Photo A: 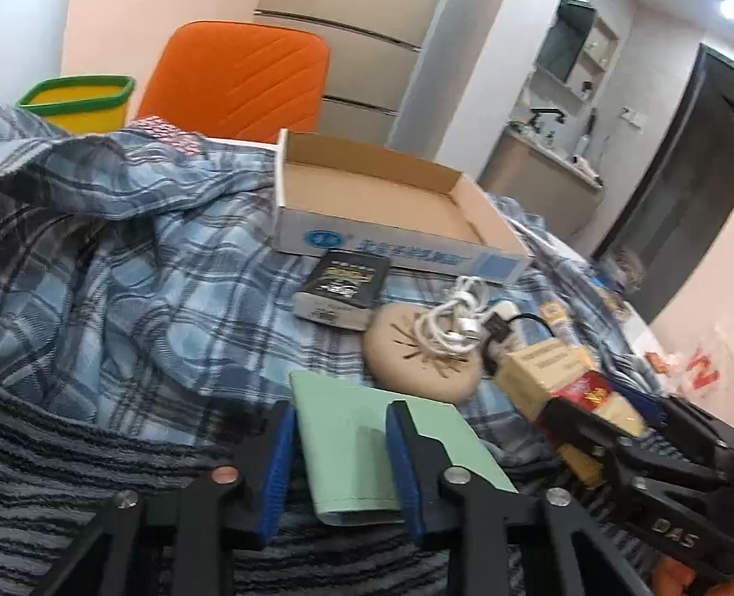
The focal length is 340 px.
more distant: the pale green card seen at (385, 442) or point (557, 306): point (557, 306)
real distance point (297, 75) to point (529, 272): 0.500 meters
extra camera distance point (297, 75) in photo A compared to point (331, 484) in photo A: 0.422 meters
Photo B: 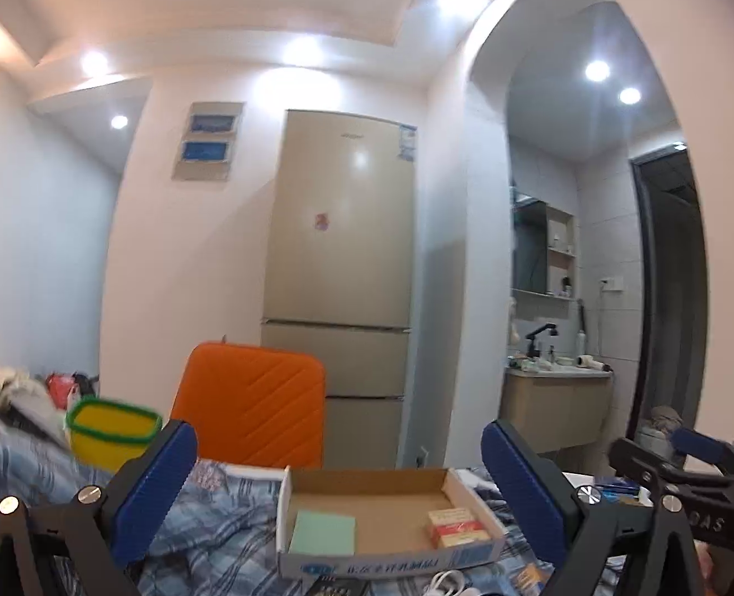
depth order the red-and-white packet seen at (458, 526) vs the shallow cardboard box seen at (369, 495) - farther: the shallow cardboard box
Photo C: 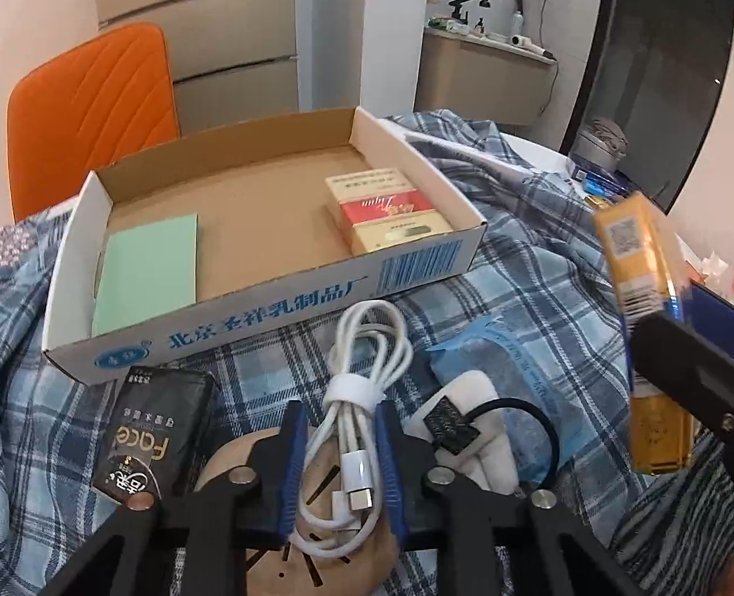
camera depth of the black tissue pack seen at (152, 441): 0.102 meters
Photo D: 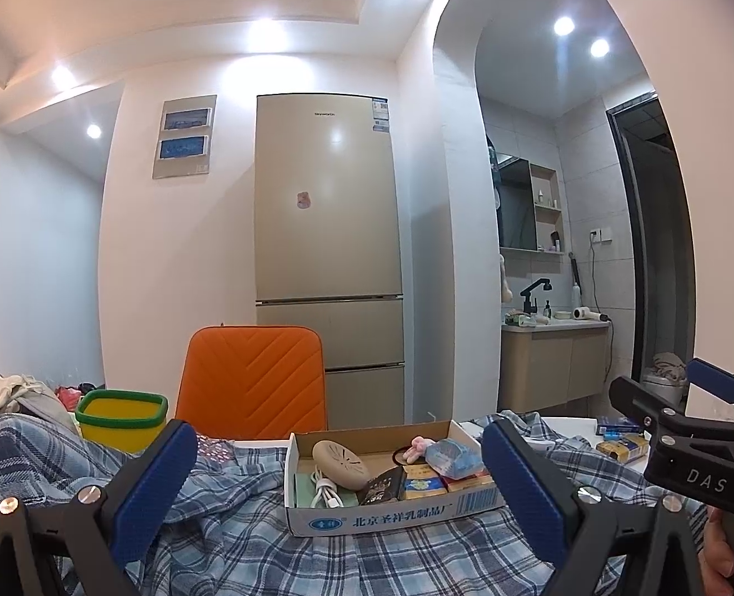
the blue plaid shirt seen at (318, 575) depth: 0.216 meters
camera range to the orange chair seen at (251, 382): 0.710 meters
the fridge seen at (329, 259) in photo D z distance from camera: 1.175 meters
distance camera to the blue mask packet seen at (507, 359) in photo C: 0.134 meters
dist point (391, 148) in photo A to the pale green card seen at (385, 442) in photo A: 1.720 meters
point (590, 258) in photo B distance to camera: 1.982 meters
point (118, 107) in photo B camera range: 1.761 meters
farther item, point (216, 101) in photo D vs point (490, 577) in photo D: point (216, 101) in photo D
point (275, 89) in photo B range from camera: 1.662 meters
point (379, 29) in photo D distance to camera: 1.508 meters
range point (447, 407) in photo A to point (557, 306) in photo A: 0.165 meters
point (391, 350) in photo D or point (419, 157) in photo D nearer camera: point (391, 350) in photo D
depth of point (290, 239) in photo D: 1.144 meters
